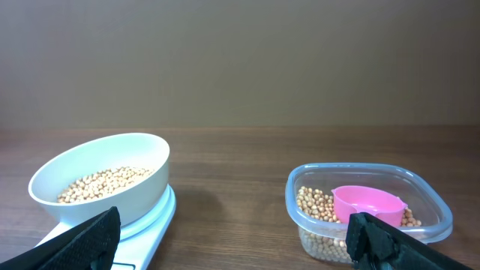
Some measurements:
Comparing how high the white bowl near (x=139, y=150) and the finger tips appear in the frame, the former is higher.
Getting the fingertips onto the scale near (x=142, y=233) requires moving 120 mm left, 168 mm down and 152 mm forward.
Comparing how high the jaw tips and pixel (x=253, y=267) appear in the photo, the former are higher.
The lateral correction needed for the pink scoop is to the right.
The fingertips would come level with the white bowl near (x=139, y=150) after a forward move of 276 mm.
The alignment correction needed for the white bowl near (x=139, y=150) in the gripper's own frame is 162 mm left and 116 mm down.
